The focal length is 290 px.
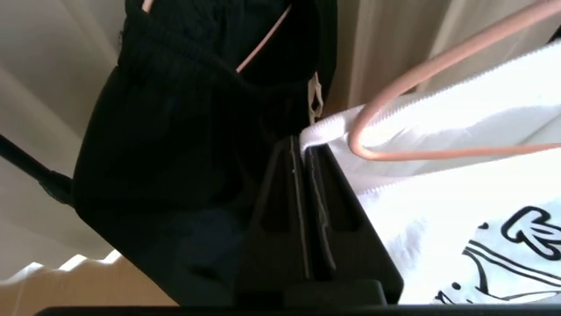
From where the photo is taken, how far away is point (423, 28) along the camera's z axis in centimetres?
53.3

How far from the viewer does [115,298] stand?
1072mm

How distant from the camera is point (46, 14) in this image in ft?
1.24

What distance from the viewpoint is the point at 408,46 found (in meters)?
0.56

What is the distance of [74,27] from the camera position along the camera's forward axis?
0.40m
